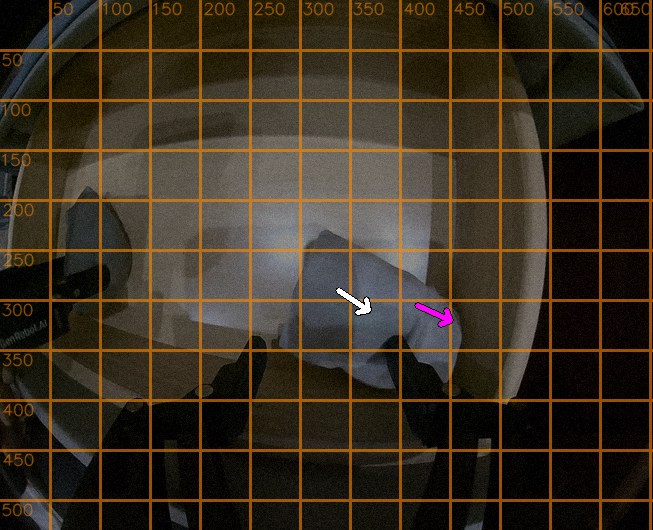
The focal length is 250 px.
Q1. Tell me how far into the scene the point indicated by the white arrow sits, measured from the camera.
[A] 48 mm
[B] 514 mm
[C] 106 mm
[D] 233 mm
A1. C

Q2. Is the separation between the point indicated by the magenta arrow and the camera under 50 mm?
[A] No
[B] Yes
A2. A

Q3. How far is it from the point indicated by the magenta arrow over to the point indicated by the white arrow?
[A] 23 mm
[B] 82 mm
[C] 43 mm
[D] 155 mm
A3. C

